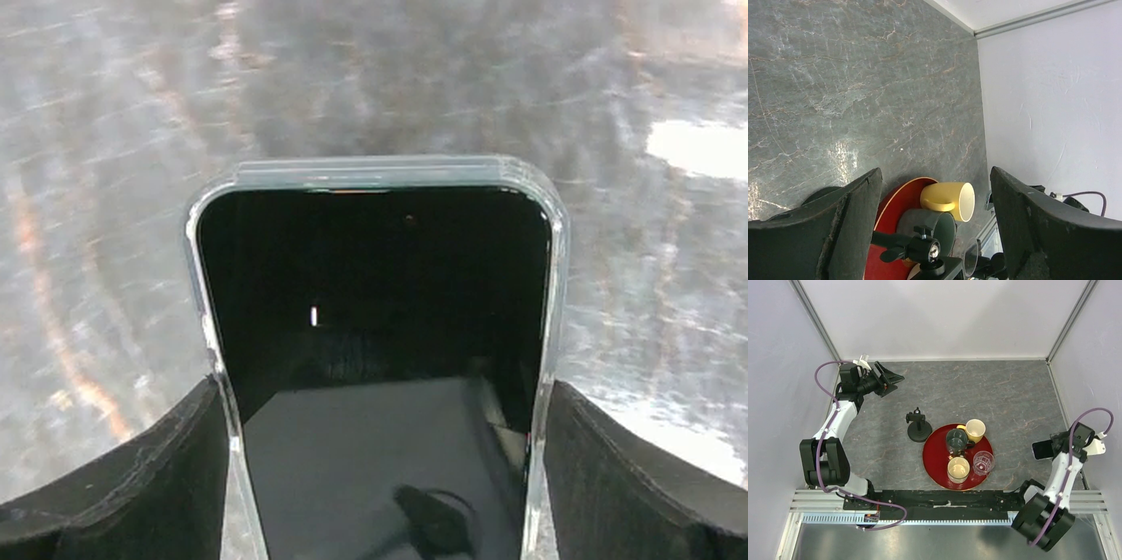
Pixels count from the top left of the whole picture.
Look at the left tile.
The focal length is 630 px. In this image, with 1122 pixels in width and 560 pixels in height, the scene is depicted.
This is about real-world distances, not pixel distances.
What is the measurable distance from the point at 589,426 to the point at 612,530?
2.3 centimetres

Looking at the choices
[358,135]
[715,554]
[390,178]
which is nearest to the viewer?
[715,554]

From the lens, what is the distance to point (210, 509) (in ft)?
0.365

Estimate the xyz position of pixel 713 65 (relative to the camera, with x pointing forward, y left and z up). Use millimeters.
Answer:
(177, -97, 62)

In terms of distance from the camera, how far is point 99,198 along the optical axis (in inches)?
10.11

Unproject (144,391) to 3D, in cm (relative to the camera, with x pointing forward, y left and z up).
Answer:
(27.4, 10.0, -4.9)

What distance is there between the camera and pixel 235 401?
0.128m

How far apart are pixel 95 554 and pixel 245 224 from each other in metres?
0.067

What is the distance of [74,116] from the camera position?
0.251 m

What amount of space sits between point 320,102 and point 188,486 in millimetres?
151

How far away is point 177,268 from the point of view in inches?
9.96

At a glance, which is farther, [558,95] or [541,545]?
[541,545]

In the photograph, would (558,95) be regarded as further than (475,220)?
Yes

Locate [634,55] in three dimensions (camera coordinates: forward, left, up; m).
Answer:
(0.183, -0.077, 0.066)

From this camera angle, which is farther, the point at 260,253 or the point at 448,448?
the point at 448,448

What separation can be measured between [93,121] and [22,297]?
0.298 ft

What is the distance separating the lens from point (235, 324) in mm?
133

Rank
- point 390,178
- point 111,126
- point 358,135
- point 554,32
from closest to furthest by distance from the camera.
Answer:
point 390,178
point 554,32
point 358,135
point 111,126

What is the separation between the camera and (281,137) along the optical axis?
22.6cm

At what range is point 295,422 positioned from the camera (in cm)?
14.5

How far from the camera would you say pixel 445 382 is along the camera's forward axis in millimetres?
136

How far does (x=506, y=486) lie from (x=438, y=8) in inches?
5.68

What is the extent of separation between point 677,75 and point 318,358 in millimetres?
134
